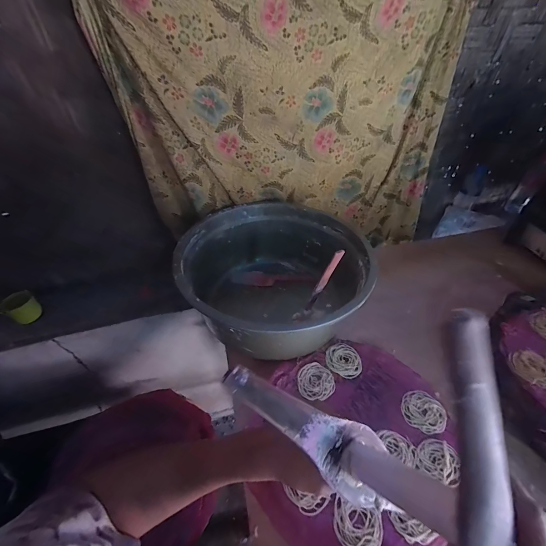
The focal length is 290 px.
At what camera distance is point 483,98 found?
34.31 inches

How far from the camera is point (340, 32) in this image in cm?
56.8

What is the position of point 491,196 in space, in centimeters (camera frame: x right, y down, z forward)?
(89.2, -31.0, 118.9)

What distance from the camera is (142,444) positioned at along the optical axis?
91.0cm

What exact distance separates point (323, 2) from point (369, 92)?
204 mm

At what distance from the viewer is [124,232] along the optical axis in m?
0.901

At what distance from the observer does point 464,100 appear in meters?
0.861

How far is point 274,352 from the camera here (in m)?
0.569

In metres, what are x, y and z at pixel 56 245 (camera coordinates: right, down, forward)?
(-0.716, -0.091, 0.964)

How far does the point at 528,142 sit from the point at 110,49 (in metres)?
1.315

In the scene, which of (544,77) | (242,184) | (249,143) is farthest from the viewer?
(544,77)

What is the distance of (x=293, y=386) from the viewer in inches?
22.68

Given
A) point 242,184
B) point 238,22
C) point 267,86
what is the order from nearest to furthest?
1. point 238,22
2. point 267,86
3. point 242,184

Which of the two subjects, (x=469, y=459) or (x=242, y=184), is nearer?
(x=469, y=459)

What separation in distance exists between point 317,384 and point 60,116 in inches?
31.73

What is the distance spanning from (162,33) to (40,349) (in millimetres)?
913

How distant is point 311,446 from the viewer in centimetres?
25.3

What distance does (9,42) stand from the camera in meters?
0.513

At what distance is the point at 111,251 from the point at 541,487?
3.694 ft

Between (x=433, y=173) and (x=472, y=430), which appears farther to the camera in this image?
(x=433, y=173)

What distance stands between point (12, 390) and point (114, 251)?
0.515 metres

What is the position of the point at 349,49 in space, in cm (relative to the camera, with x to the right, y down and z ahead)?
(15.5, -45.5, 59.3)
